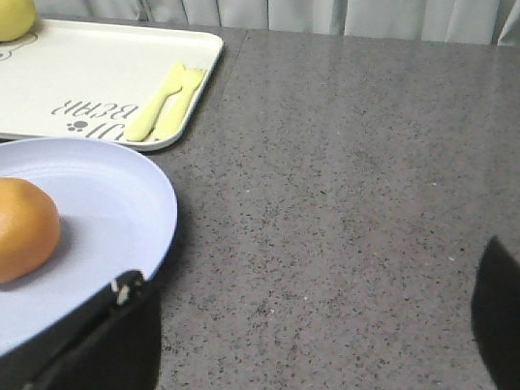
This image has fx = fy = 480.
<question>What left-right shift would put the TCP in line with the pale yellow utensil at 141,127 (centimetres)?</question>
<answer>16.9 centimetres left.</answer>
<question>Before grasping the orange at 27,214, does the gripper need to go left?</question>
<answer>yep</answer>
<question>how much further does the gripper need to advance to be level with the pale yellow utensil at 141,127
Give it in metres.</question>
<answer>The pale yellow utensil at 141,127 is 0.370 metres ahead.</answer>
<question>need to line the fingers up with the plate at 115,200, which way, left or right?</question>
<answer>left</answer>
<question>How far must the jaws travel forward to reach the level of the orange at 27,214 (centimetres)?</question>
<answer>19.1 centimetres forward.</answer>
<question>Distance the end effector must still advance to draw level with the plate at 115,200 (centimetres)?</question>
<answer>It's 26.8 centimetres.</answer>
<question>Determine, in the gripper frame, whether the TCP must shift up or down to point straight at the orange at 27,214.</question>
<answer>Move the gripper down.</answer>
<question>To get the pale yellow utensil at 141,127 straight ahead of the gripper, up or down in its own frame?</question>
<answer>Go down.</answer>
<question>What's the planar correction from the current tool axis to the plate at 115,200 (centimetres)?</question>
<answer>The gripper should go 16.2 centimetres left and 9.4 centimetres down.</answer>
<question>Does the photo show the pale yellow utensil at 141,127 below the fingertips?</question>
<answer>Nope.</answer>
